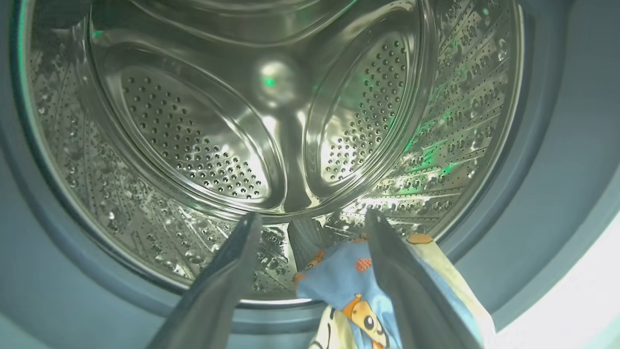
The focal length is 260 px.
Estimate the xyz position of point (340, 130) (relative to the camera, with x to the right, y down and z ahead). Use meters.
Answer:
(0.050, -0.072, 0.433)

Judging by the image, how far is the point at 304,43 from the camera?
1.180 ft

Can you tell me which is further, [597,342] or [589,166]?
[597,342]

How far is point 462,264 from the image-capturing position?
202 millimetres

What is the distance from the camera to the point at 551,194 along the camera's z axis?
154mm

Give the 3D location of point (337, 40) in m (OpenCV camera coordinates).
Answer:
(0.039, -0.190, 0.367)

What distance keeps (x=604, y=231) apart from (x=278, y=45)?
1.197 ft

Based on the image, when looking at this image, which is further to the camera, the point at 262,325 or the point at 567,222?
the point at 262,325

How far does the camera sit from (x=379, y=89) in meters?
0.413

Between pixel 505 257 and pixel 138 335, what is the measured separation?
0.792 ft

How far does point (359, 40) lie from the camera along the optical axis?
0.372 meters

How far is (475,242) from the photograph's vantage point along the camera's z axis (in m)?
0.200

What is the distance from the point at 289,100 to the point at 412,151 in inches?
7.86

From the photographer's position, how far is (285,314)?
237 mm

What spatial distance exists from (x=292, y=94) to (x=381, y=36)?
0.501 ft

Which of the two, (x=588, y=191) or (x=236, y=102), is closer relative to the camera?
(x=588, y=191)

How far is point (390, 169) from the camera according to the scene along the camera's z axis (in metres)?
0.435

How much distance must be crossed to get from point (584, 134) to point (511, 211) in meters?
0.068

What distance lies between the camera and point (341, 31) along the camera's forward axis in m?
0.360

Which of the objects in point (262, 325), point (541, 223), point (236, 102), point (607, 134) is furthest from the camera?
point (236, 102)

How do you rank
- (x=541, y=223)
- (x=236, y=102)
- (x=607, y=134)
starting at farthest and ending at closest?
(x=236, y=102), (x=541, y=223), (x=607, y=134)

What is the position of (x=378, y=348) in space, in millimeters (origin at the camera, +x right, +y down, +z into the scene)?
(47, 121, 182)

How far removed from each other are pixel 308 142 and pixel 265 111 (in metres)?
0.081
